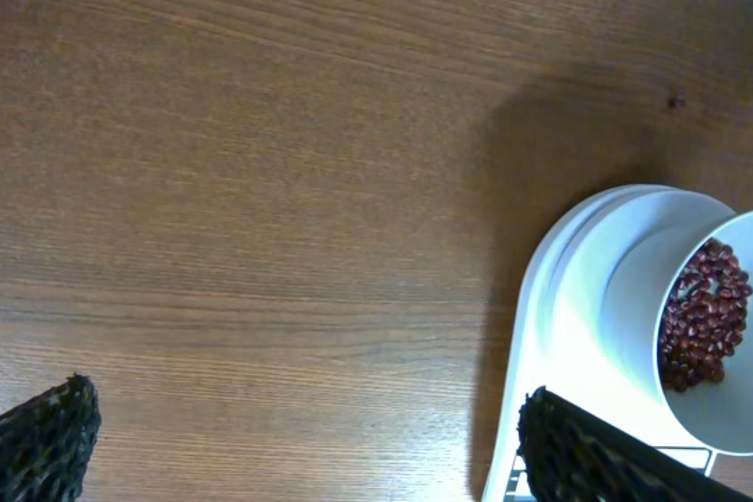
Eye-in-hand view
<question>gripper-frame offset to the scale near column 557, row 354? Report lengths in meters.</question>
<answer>0.137 meters right, 0.093 meters down, 0.134 meters forward</answer>
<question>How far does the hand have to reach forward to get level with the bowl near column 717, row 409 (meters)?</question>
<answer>0.113 meters</answer>
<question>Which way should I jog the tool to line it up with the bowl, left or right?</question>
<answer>right</answer>
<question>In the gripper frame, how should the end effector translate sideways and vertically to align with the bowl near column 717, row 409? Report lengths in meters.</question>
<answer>0.220 meters right, 0.113 meters down</answer>
